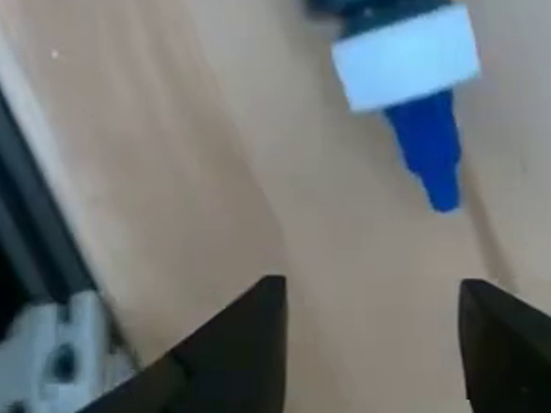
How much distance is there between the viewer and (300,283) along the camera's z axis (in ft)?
0.517

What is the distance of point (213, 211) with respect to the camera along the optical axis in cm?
15.7

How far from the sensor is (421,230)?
0.147 meters

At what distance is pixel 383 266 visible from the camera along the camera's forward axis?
0.152m

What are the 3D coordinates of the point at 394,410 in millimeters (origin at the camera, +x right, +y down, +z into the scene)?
(32, 54, 162)

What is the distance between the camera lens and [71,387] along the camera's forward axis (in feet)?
0.539

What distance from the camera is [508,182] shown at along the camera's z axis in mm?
140

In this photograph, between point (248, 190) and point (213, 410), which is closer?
point (213, 410)

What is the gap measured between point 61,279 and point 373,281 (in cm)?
8.4

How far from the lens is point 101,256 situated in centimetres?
16.7

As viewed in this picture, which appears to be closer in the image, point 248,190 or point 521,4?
point 521,4

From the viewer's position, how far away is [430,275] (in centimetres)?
15.0

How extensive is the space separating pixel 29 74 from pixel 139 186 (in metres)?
0.039

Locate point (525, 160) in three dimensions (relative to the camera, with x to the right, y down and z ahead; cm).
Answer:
(5.8, -1.1, 13.8)

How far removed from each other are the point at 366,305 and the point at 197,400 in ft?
0.318

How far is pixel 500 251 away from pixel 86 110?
4.23 inches

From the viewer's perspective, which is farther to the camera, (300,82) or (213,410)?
(300,82)

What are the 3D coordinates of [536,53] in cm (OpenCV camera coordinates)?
(5.8, -3.4, 13.1)

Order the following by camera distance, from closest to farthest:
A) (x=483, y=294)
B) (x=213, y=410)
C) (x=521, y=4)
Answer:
1. (x=213, y=410)
2. (x=483, y=294)
3. (x=521, y=4)

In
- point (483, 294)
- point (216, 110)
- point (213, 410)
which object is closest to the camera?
point (213, 410)

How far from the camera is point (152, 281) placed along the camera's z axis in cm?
16.6

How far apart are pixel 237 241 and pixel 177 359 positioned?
84 mm

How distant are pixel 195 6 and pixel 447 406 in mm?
118
